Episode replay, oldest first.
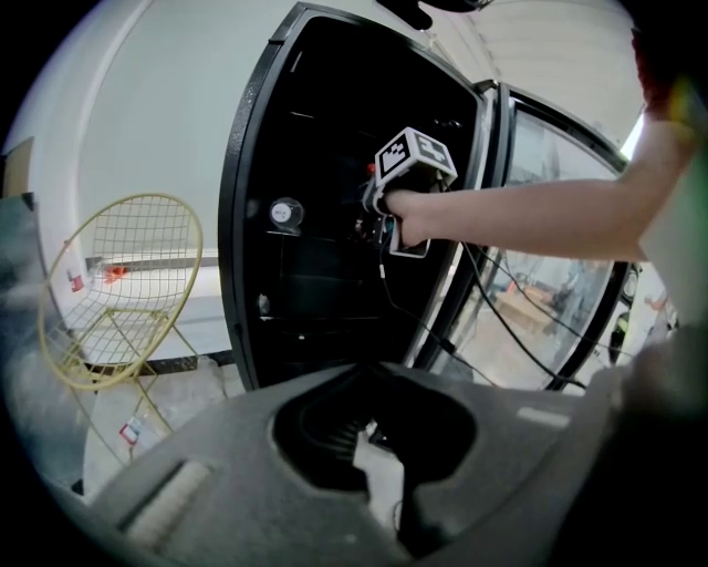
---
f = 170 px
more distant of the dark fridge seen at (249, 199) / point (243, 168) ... the dark fridge seen at (249, 199)
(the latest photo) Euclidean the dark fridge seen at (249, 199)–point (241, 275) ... 9 cm
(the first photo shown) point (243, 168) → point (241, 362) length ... 30 cm
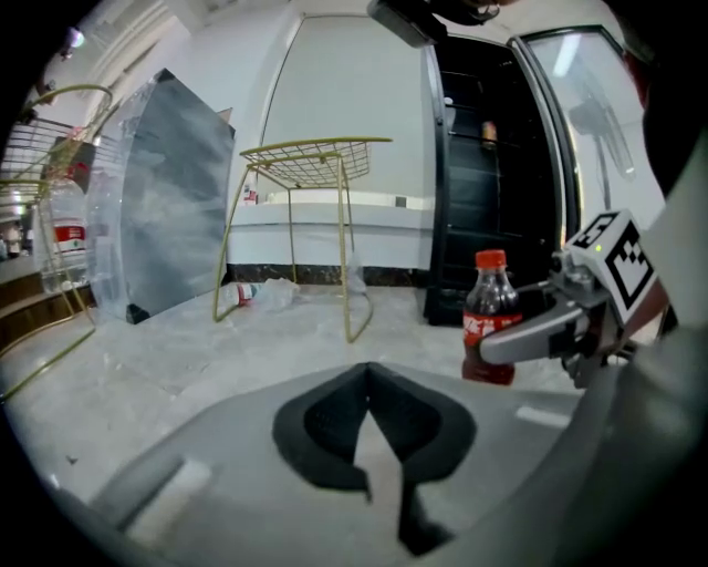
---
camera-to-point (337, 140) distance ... 31 cm
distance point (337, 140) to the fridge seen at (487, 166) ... 62 cm
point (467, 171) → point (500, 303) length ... 69 cm
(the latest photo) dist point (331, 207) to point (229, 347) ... 64 cm
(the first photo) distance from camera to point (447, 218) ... 17 cm
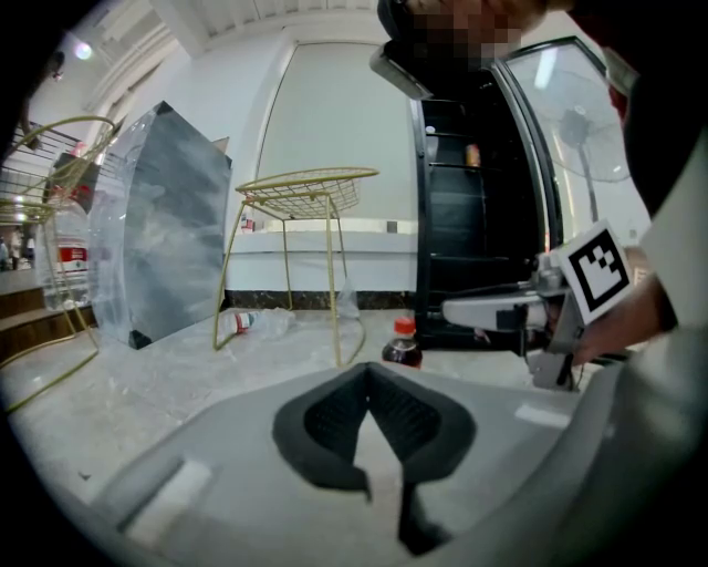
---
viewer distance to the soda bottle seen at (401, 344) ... 21 cm
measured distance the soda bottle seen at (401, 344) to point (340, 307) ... 42 cm
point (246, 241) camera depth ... 73 cm
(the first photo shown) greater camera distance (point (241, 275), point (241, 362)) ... point (241, 362)
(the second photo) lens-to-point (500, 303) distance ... 12 cm
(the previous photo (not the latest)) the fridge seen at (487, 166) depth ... 50 cm
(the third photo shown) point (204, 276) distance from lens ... 57 cm
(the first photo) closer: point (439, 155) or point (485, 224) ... point (485, 224)
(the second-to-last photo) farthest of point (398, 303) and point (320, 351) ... point (398, 303)
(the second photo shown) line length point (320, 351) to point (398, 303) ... 34 cm
